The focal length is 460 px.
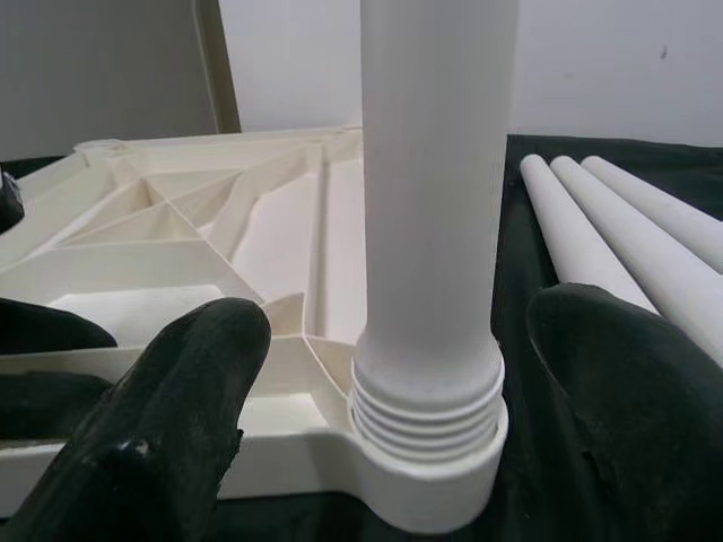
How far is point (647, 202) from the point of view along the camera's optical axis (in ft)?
1.004

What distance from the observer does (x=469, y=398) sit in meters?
0.121

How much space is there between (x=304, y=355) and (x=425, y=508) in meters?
0.068

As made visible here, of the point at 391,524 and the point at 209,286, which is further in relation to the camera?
the point at 209,286

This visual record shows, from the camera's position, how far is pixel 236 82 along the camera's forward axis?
0.628 metres

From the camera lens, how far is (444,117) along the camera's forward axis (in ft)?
0.305

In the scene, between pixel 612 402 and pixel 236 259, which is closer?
pixel 612 402

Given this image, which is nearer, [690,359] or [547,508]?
[690,359]

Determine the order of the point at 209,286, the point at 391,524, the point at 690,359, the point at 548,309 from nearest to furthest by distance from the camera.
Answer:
the point at 690,359, the point at 548,309, the point at 391,524, the point at 209,286

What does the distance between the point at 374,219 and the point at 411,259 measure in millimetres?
13

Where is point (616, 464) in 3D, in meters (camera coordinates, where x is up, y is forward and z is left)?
(-0.033, 0.075, -0.042)

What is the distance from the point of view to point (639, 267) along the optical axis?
0.778ft

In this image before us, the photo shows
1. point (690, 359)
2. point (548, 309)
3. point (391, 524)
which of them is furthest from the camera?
point (391, 524)

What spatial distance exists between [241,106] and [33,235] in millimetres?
368

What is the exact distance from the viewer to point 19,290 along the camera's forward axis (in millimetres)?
258

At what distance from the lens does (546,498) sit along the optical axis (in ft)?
0.471

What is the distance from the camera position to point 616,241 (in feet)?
0.880

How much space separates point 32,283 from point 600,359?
0.296 metres

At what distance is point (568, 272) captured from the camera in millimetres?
247

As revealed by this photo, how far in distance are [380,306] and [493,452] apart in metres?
0.056

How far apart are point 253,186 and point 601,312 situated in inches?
16.05

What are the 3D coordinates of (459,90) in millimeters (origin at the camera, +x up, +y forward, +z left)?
(35, 91, -19)

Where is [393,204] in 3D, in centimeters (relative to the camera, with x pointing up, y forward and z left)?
(1.3, 10.2, -0.7)
